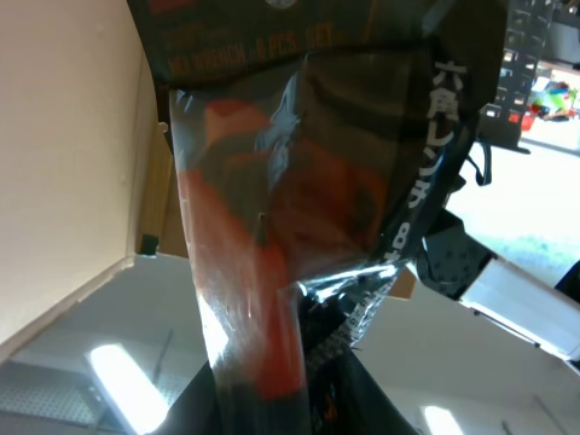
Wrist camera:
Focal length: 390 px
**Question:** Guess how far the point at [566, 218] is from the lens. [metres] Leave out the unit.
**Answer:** 2.583

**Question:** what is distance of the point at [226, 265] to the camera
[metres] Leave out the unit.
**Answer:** 0.073

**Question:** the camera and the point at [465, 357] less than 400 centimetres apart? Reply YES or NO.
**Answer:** YES

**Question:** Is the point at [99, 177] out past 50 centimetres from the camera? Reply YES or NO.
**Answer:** YES

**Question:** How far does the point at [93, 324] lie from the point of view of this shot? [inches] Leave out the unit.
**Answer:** 99.7

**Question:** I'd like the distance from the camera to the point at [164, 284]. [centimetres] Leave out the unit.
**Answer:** 258.3

